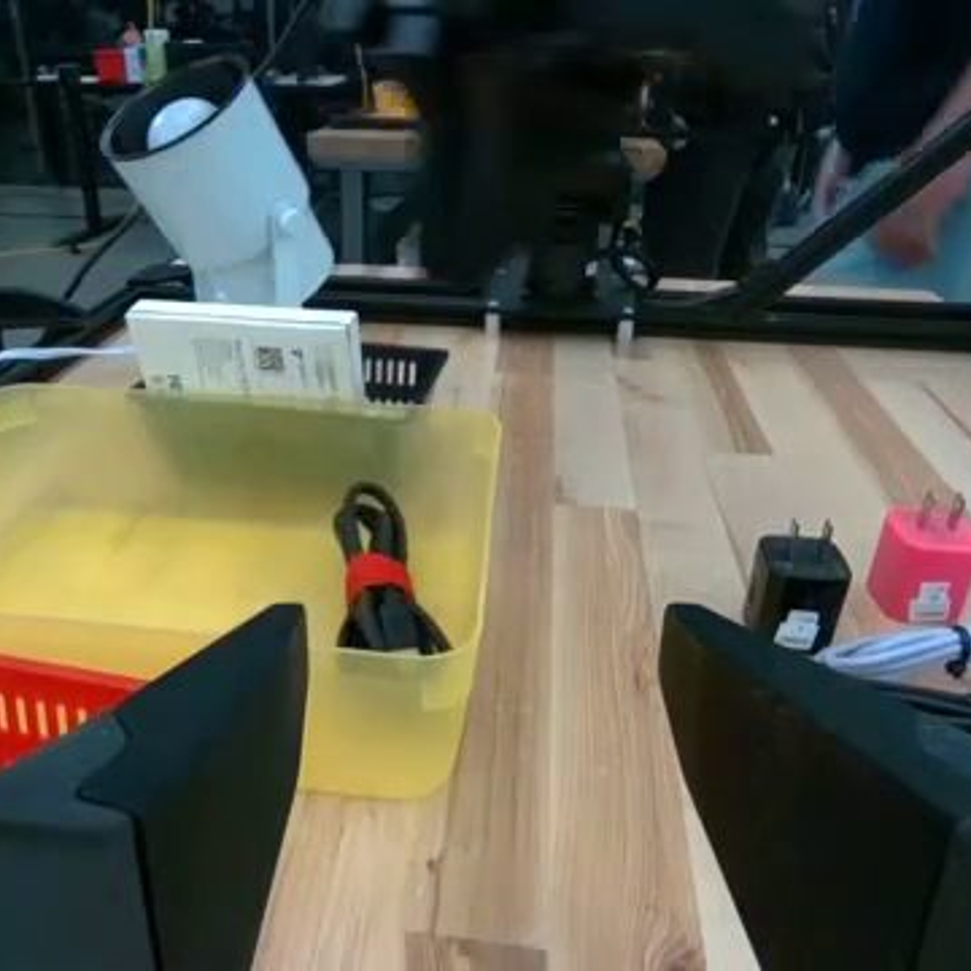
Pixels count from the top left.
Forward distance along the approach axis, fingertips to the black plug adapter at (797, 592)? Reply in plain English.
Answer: The approach-axis offset between the TCP and the black plug adapter at (797, 592) is 22.0 centimetres.
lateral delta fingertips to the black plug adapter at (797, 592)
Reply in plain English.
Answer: Lining my fingers up with the black plug adapter at (797, 592) takes a sideways move of 14.3 centimetres right.
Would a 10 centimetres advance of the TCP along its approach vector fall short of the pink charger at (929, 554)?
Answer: Yep.
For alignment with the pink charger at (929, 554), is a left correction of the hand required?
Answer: Nope.
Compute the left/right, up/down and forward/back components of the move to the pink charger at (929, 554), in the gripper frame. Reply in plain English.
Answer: Measured from the fingertips in gripper coordinates, the pink charger at (929, 554) lies 20.9 centimetres right, 9.5 centimetres down and 24.4 centimetres forward.
